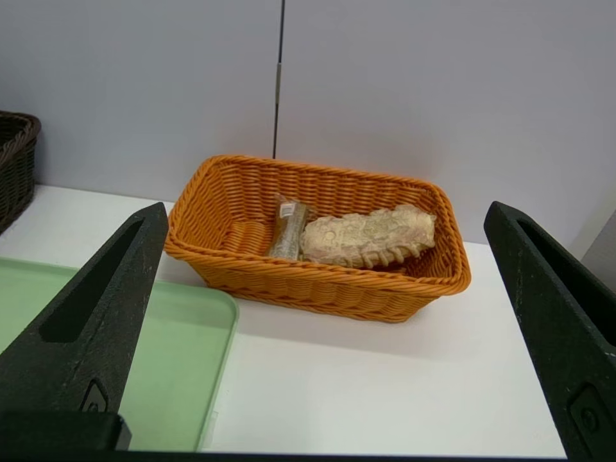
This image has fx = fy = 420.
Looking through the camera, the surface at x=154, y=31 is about 44.7cm away.
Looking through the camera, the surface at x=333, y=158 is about 52.2cm away.
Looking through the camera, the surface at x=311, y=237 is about 46.8cm away.
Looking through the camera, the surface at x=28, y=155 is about 50.2cm away.
